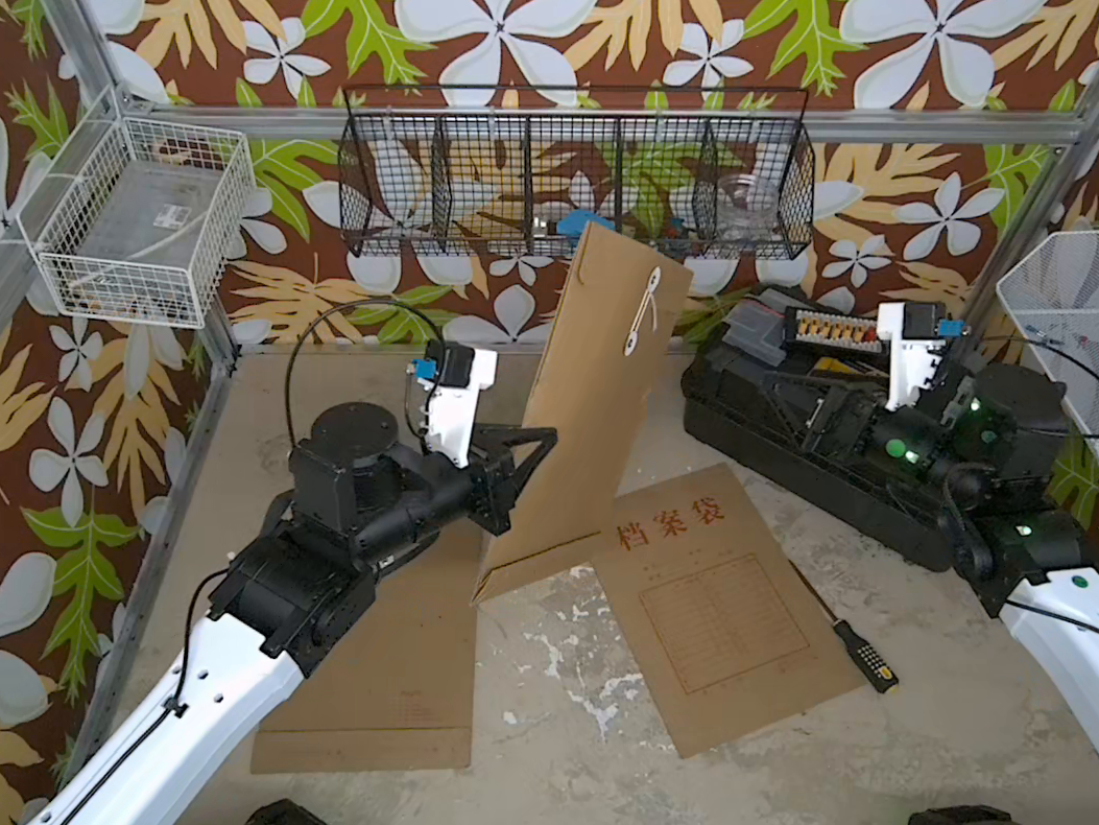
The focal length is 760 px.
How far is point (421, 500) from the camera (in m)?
0.559
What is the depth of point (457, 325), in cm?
123.6
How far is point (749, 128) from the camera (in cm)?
93.7
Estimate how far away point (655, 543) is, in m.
1.008
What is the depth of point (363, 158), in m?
0.960
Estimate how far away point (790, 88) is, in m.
0.922
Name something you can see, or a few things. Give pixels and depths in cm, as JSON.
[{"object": "black wire basket", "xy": [532, 170], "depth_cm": 98.5}, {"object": "black yellow screwdriver", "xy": [883, 677], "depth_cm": 86.9}]
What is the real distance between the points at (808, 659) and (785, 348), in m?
0.384
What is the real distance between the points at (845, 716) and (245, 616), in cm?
69.1
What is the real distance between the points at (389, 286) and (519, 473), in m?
0.639
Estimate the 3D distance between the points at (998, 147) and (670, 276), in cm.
60.1
